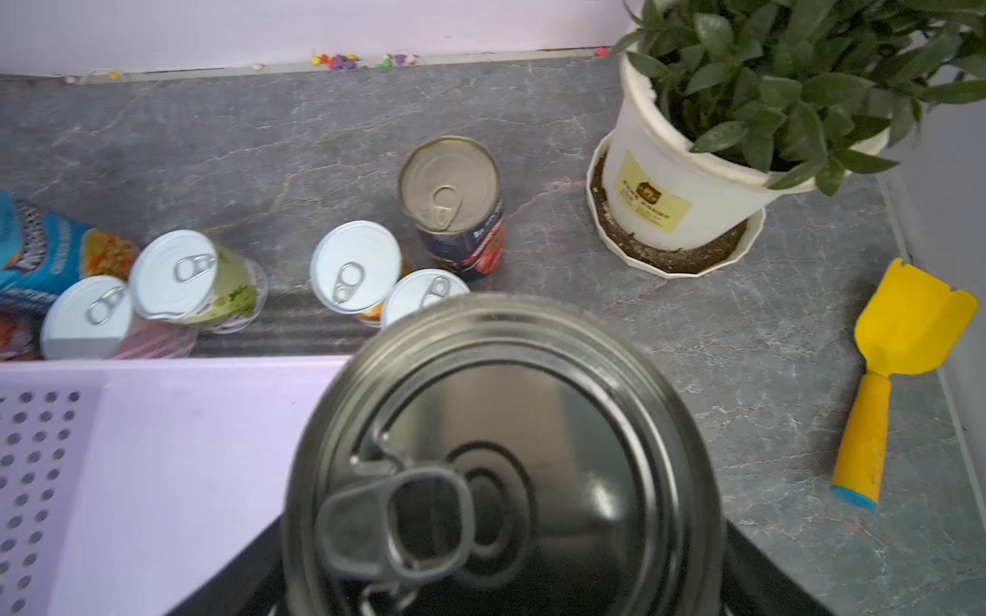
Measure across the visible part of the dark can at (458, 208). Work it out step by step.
Physical span ≈ 6.9 cm
Edges: (405, 212), (502, 205)
Span in the image = sqrt((502 - 405)^2 + (212 - 205)^2) = 97 px
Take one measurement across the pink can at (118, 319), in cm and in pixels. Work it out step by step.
Physical span ≈ 6.3 cm
Edges: (118, 278), (118, 358)
Span in the image = 358 - 278 = 80 px
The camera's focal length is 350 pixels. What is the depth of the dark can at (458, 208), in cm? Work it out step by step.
Distance = focal length * physical span / span in the image = 350 * 6.9 / 97 = 24.9 cm
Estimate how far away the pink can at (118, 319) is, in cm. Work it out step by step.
Distance = focal length * physical span / span in the image = 350 * 6.3 / 80 = 27.6 cm
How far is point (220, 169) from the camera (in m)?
0.384
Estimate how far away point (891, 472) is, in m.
0.284
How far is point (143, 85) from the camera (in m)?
0.418
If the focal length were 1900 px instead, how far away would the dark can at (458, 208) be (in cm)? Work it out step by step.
Distance = focal length * physical span / span in the image = 1900 * 6.9 / 97 = 135.2 cm
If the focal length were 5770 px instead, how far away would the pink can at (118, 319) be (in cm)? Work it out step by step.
Distance = focal length * physical span / span in the image = 5770 * 6.3 / 80 = 454.4 cm
